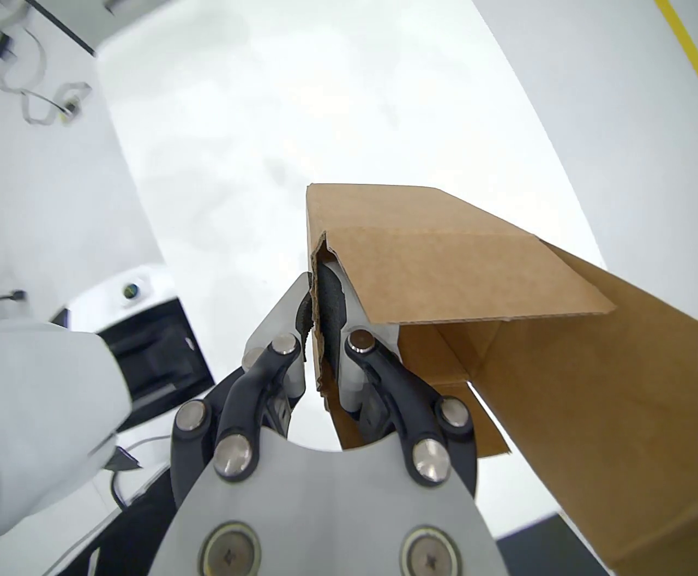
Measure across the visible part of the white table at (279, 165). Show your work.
Real span ~ 60.0 cm
Edge pixels: (144, 206), (523, 93)
Apparent span = sqrt((523 - 144)**2 + (206 - 93)**2) = 395 px
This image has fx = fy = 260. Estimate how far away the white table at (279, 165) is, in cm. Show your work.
Distance = focal length * real span / apparent span = 260 * 60.0 / 395 = 39.5 cm
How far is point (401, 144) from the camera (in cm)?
37.6
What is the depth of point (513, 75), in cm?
36.1
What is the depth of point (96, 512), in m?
1.12
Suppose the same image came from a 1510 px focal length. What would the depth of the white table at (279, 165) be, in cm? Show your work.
Distance = focal length * real span / apparent span = 1510 * 60.0 / 395 = 229.4 cm
